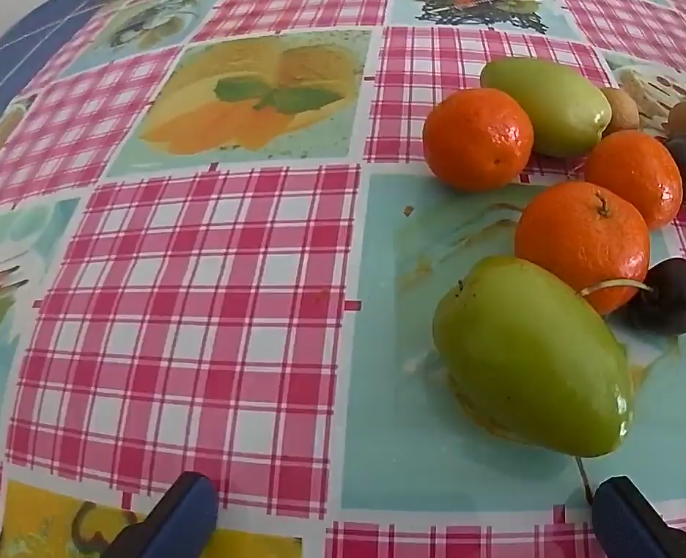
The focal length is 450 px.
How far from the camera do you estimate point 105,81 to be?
247 mm

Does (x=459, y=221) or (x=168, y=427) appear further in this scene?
(x=459, y=221)

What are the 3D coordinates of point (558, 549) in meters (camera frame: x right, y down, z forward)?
(0.053, 0.067, 0.088)

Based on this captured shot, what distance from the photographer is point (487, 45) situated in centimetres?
21.4

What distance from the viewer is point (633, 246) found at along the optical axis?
0.333 feet

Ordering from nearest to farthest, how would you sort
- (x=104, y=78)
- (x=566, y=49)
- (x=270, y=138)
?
(x=270, y=138) → (x=566, y=49) → (x=104, y=78)

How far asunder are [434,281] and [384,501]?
6.8cm

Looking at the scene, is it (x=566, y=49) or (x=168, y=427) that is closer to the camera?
(x=168, y=427)

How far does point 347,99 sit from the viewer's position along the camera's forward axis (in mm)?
194

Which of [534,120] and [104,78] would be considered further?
[104,78]

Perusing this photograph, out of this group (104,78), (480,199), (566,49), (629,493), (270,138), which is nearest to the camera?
(629,493)

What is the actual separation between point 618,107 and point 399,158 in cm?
9.6

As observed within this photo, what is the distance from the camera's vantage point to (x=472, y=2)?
0.253 metres

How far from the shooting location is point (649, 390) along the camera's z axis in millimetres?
108

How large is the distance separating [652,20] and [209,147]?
33.1 cm

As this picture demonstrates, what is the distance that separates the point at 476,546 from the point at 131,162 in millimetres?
205

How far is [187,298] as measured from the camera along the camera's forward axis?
0.144m

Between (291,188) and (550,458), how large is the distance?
0.417 feet

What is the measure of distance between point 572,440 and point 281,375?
8.0 cm

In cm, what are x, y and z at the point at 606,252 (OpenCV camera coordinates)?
(6.7, -0.9, 10.1)

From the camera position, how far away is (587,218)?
0.343 ft

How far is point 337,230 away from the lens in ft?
0.498

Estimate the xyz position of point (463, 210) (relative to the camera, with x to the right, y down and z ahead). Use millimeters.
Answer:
(41, -24, 152)
